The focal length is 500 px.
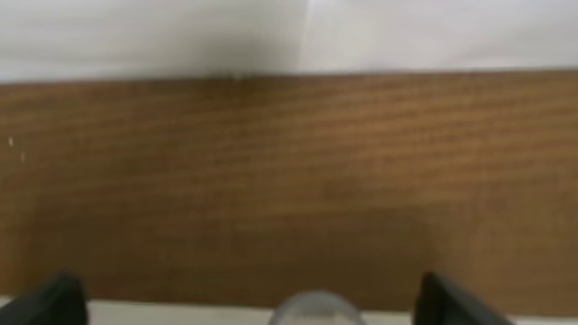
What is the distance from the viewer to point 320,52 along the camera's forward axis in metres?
0.255

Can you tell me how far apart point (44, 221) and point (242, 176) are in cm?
9.5

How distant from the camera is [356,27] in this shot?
243mm

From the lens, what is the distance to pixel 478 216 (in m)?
0.236

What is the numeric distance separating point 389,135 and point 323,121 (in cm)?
3.4

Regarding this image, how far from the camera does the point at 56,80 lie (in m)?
0.261

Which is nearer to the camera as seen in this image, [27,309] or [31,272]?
[27,309]

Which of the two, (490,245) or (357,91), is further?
(357,91)

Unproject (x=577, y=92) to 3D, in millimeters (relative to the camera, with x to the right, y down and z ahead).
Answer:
(155, -38, 276)

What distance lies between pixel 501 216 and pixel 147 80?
0.624ft

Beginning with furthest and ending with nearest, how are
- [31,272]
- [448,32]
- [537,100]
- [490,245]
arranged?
[537,100], [448,32], [490,245], [31,272]

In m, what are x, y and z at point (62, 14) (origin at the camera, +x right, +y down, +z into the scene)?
(-0.106, -0.069, 0.222)

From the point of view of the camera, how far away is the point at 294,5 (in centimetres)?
22.7

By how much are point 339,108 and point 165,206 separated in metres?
0.103

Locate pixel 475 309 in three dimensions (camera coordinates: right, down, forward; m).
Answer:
(0.029, 0.023, 0.081)

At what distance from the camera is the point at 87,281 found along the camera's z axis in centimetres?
20.8

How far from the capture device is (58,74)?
258mm

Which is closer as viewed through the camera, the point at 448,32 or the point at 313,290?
the point at 313,290

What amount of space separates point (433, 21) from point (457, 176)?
0.249ft

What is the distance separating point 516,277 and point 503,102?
0.096m

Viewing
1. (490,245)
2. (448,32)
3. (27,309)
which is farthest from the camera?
(448,32)

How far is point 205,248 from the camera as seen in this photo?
219 millimetres

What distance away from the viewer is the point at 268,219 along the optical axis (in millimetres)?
228
